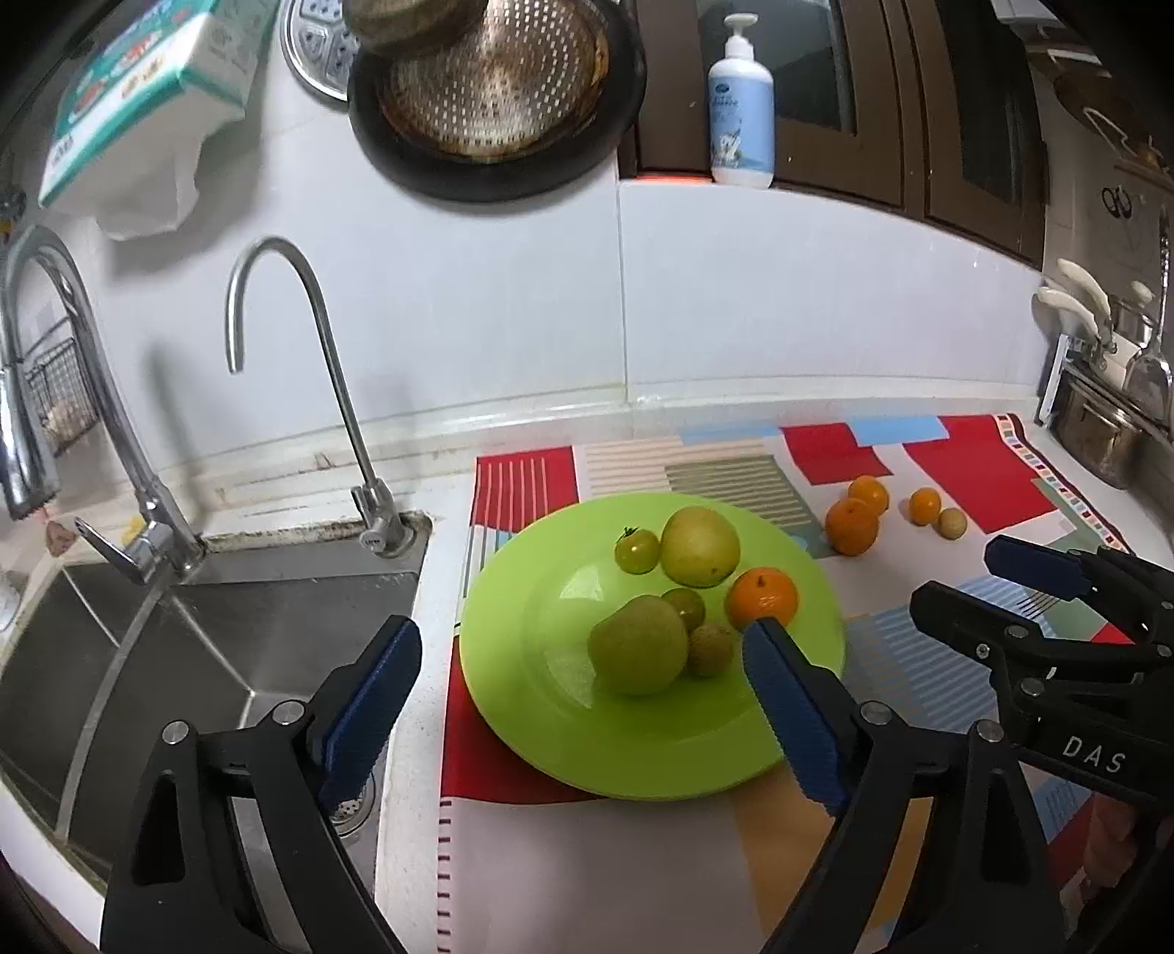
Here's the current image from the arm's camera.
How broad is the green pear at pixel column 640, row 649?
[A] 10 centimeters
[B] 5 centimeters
[B] 5 centimeters
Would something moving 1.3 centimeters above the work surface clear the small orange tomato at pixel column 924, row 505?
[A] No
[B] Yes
[A] No
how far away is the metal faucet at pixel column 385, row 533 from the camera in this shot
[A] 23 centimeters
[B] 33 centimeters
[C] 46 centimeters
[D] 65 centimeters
[B] 33 centimeters
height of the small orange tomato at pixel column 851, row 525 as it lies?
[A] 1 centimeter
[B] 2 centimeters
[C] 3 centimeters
[C] 3 centimeters
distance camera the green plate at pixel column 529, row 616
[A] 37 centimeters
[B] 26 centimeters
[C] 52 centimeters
[B] 26 centimeters
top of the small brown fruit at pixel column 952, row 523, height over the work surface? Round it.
2 centimeters.
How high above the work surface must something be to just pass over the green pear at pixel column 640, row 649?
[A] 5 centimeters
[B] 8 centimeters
[A] 5 centimeters
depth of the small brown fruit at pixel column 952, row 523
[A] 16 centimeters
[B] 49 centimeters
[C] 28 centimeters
[C] 28 centimeters
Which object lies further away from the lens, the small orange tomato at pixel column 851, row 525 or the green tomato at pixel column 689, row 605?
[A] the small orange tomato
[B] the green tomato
[A] the small orange tomato
